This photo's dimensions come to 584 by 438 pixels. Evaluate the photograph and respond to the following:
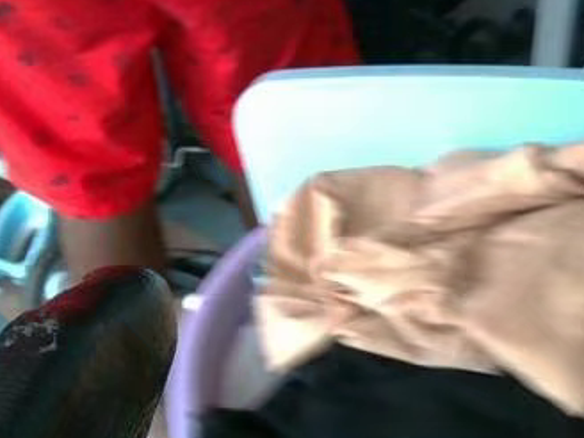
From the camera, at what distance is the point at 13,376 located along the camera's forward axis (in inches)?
2.68

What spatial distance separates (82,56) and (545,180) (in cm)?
46.9

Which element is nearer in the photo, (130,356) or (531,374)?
(130,356)

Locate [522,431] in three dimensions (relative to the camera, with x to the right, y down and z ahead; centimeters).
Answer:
(9.0, 8.4, 27.1)

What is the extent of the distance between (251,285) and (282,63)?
1.332 feet

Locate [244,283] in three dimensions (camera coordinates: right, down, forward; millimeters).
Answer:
(-27, 39, 424)

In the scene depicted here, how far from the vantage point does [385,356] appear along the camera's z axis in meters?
0.307

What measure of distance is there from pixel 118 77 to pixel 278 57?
16.8 centimetres

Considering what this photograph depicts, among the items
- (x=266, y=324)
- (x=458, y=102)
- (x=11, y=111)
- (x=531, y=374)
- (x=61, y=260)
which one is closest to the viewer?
(x=531, y=374)

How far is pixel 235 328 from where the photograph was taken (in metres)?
0.410

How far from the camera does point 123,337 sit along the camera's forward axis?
0.084 metres

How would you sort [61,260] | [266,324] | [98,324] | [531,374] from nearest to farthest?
[98,324] < [531,374] < [266,324] < [61,260]

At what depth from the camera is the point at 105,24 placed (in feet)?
2.183

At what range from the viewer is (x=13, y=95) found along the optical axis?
0.699 metres

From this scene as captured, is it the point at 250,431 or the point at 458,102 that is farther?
the point at 458,102

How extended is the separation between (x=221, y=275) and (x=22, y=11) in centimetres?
35.2

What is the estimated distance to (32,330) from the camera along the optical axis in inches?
2.95

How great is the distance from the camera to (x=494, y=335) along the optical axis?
0.289 m

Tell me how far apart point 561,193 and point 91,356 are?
0.316 metres

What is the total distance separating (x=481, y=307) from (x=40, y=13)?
1.637 feet

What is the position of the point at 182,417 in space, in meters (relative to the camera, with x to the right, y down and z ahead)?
(-0.052, 0.096, 0.348)

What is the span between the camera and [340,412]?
293 millimetres

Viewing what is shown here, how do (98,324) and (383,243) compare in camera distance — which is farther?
(383,243)
